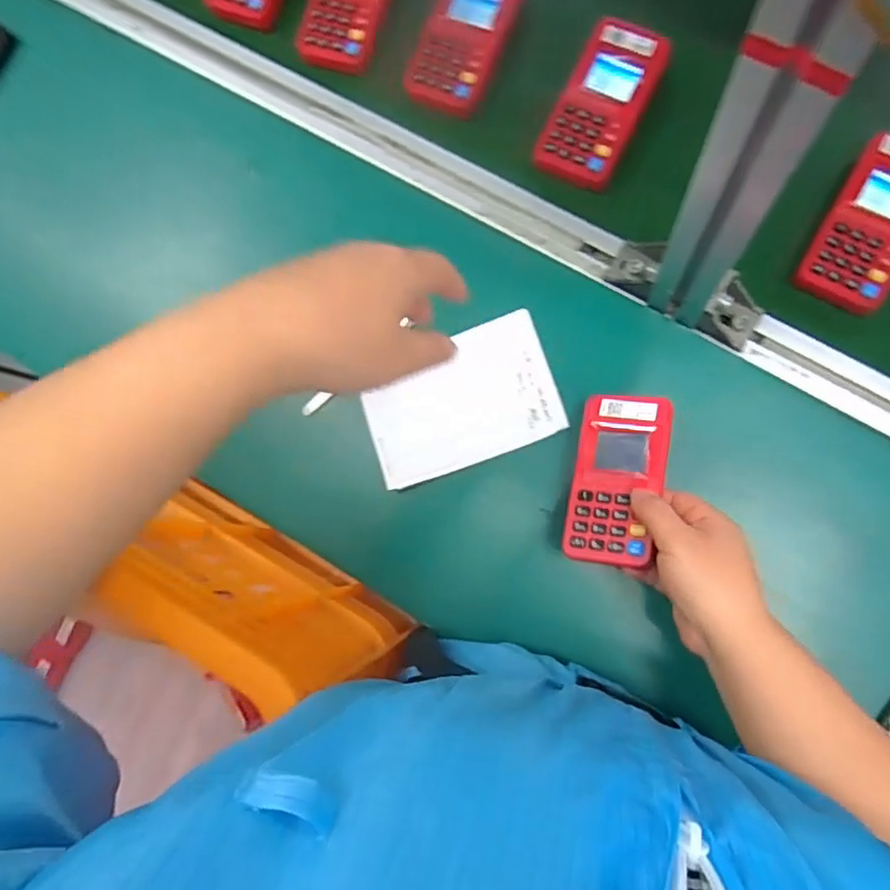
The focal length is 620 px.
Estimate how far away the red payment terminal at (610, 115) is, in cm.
48.3
